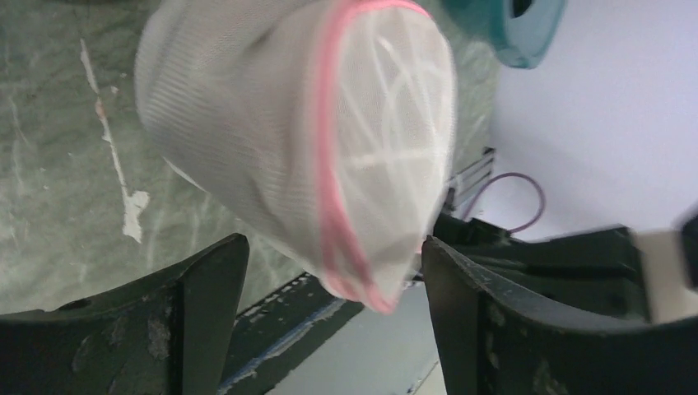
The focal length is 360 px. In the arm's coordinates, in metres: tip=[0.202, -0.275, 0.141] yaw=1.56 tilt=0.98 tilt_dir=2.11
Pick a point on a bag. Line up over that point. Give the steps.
Bag: at (296, 90)
Where the gripper would land: (175, 170)
Gap right in the picture ~ -0.012 m (measured parallel to the ground, though from here the point appears right of the landing spot)
Gap up in the picture ~ 0.062 m
Picture right, in the arm's axes = (cos(yaw), sin(yaw)) = (cos(1.56), sin(1.56)) = (0.011, 1.000)
Picture up, in the arm's axes = (-sin(yaw), cos(yaw)) = (-1.000, 0.011)
Move = gap right * picture right + gap up * picture up = -0.012 * (0.011, 1.000) + 0.062 * (-1.000, 0.011) = (-0.062, -0.011) m
Goal = tip + move = (0.202, -0.275) + (-0.062, -0.011) = (0.140, -0.286) m
Length of the move = sqrt((-0.062)**2 + (-0.011)**2) = 0.063 m
Already lined up (within 0.02 m)? 0.063 >= 0.02, so no
